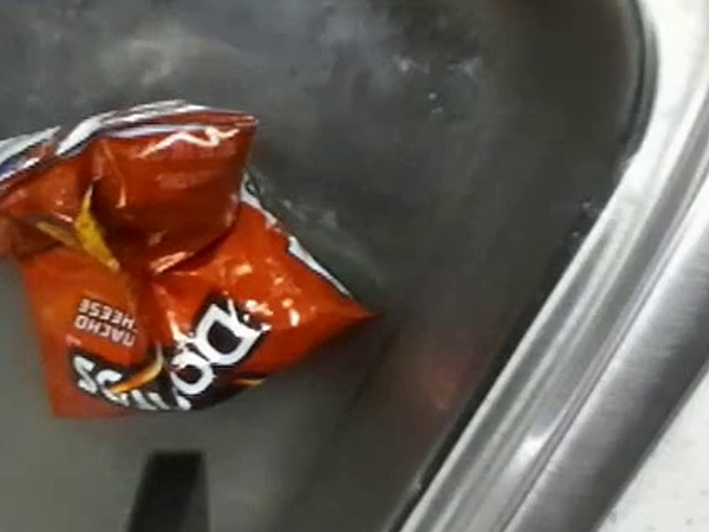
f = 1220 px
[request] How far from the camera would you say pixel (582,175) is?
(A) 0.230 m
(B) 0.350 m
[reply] B
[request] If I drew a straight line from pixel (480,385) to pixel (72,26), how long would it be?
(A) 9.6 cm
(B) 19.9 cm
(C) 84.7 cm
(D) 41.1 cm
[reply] B
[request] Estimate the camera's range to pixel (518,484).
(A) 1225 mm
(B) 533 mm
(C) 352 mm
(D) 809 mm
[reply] C
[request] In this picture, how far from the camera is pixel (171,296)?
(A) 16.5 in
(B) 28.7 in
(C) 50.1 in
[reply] A
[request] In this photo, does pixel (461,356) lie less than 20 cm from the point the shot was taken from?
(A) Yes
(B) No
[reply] B
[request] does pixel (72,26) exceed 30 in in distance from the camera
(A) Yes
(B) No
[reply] B
